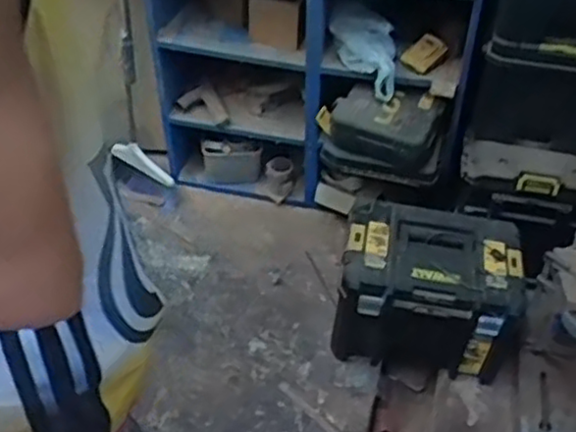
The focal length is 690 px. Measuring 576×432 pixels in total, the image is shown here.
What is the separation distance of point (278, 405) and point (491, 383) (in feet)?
1.734

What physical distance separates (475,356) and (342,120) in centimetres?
68.1

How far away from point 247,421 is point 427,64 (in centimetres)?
99.5

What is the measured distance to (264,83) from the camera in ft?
6.342

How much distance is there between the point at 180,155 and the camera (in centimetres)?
213.6

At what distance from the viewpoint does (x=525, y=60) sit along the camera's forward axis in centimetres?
166.3

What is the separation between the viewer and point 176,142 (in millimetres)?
2108

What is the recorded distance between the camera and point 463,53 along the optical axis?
173.5 centimetres

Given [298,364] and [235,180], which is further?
[235,180]

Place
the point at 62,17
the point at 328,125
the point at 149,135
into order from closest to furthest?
the point at 62,17, the point at 328,125, the point at 149,135

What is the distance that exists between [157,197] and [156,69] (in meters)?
0.398

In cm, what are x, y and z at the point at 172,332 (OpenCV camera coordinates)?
(-28.8, 29.0, 175.2)

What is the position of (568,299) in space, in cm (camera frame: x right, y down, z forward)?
(55.6, 16.6, 135.0)

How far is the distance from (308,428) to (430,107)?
2.757 feet

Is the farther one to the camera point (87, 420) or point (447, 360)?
point (447, 360)

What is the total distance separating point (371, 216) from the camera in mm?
1716

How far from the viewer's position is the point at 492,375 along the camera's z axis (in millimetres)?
1695

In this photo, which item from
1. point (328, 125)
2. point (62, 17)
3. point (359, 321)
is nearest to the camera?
point (62, 17)

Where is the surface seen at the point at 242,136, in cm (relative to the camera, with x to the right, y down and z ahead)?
(-12.9, -22.6, 199.8)

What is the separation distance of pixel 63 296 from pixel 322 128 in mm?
1351

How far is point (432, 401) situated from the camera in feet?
5.762

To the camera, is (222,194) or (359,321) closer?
(359,321)

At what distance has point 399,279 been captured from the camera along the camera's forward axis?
5.164 ft
